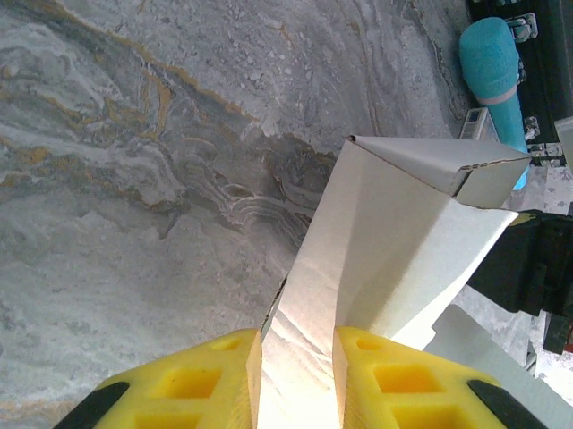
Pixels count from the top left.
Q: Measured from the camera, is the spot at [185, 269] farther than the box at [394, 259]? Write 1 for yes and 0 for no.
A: 1
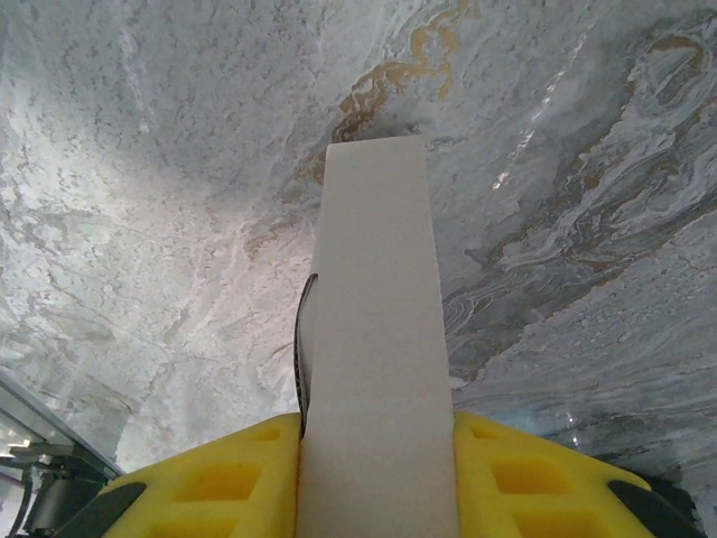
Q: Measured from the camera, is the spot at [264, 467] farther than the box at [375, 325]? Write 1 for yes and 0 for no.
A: 0
